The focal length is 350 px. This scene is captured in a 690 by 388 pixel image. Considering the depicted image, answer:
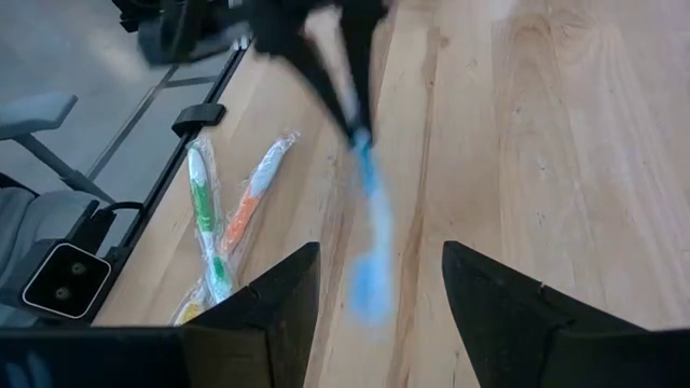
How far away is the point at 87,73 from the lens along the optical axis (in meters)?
2.567

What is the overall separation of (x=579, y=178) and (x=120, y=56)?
317.7 cm

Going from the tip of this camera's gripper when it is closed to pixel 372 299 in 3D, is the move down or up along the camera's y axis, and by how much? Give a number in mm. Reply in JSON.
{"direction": "down", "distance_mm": 43}

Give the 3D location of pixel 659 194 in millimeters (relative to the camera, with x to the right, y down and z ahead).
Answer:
(176, 0, 193)

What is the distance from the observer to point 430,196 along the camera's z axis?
235 mm

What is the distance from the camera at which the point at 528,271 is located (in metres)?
0.190

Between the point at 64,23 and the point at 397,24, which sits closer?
the point at 397,24

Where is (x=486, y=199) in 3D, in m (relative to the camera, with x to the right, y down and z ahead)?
(0.090, 0.003, 0.222)

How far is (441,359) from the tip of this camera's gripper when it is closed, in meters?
0.102

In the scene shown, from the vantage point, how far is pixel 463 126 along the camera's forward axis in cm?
26.2

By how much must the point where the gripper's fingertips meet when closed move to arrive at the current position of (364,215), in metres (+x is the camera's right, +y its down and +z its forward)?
(0.002, -0.005, 0.133)

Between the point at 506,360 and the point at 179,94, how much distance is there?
2271 millimetres

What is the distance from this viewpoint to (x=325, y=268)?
22.6 centimetres

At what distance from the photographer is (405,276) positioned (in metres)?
0.208

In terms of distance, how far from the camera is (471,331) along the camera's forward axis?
3.38 inches

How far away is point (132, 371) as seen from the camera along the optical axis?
3.6 centimetres

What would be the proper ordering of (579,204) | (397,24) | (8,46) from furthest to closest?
1. (8,46)
2. (397,24)
3. (579,204)

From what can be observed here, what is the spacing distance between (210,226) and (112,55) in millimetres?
3110

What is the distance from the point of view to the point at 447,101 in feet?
0.922

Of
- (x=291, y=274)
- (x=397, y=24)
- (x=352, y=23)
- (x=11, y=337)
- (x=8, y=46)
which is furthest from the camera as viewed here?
(x=8, y=46)

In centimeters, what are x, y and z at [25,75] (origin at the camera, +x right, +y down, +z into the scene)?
(-244.8, -90.9, 263.2)

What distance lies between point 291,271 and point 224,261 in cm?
17.6

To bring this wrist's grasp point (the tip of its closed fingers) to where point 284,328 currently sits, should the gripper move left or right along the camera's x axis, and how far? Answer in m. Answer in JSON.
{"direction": "left", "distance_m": 0.022}

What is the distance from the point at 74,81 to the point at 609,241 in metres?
3.286

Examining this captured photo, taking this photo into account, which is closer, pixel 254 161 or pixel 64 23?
pixel 254 161

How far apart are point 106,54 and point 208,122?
10.090ft

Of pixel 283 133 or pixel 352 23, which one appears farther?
pixel 283 133
